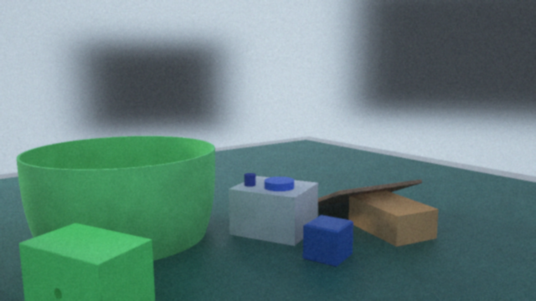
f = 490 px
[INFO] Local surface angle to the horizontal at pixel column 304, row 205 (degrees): 90 degrees
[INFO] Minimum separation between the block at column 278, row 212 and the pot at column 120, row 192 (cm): 1.4 cm
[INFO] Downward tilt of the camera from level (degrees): 10 degrees
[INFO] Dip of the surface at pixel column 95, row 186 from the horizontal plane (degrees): 89 degrees
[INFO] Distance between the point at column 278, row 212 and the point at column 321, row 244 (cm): 5.9 cm
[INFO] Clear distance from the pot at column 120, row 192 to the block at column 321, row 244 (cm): 9.2 cm
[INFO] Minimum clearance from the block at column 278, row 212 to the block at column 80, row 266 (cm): 14.7 cm
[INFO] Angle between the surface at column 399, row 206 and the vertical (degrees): 90 degrees
